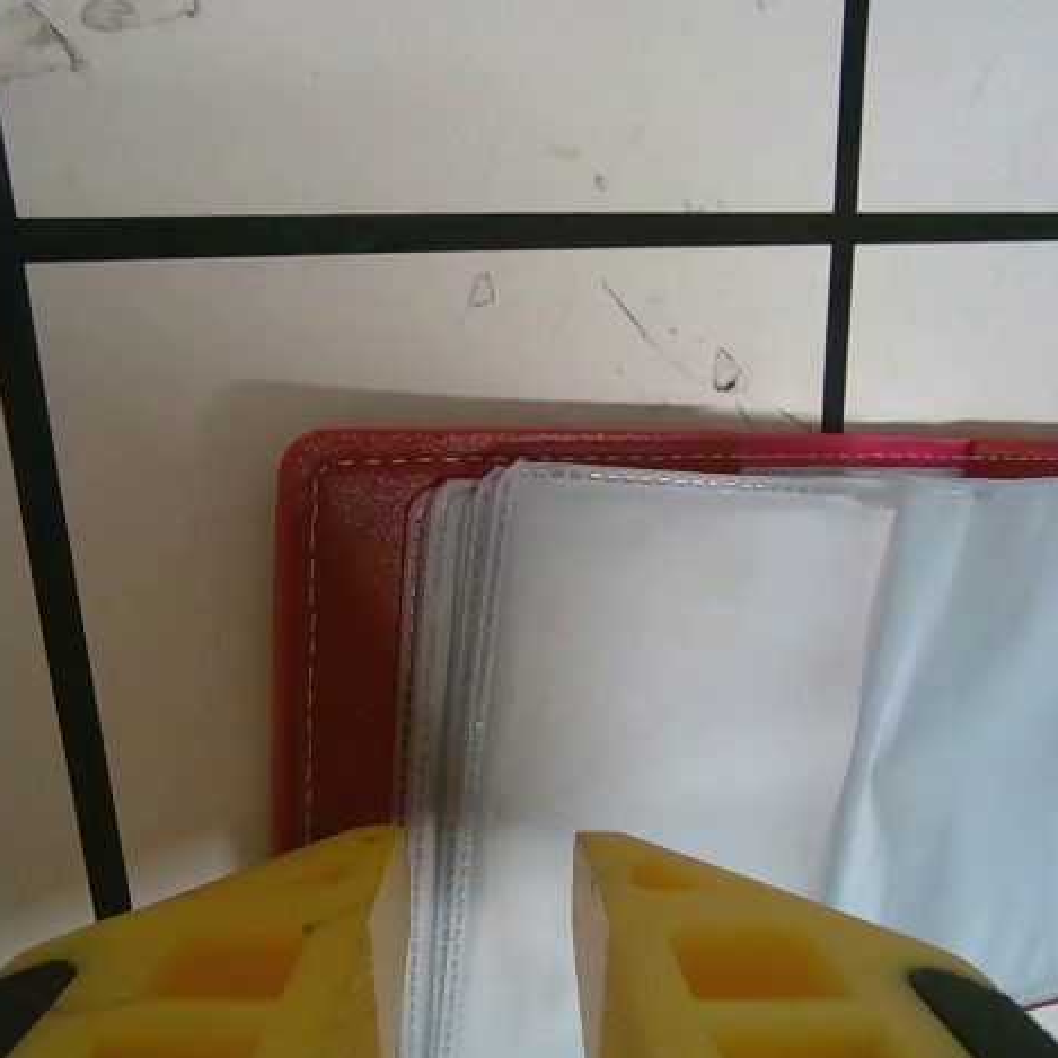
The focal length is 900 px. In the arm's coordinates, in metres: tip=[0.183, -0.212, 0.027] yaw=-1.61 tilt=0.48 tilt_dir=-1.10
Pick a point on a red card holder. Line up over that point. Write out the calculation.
Red card holder: pixel (350, 483)
Spot straight below the gripper: (447, 815)
Offset right in the image ≈ -0.010 m
Offset up in the image ≈ 0.039 m
Image right, in the arm's axes = (cos(yaw), sin(yaw)) = (cos(-1.61), sin(-1.61)) = (-0.039, -0.999)
Image up, in the arm's axes = (-sin(yaw), cos(yaw)) = (0.999, -0.039)
Move = offset right · image right + offset up · image up = -0.010 · (-0.039, -0.999) + 0.039 · (0.999, -0.039) = (0.039, 0.008) m
New position = tip + move = (0.183, -0.212) + (0.039, 0.008) = (0.222, -0.204) m
Distance to move = √(0.039² + 0.008²) = 0.040 m
Already lined up (within 0.02 m)? 0.040 ≥ 0.02, so no
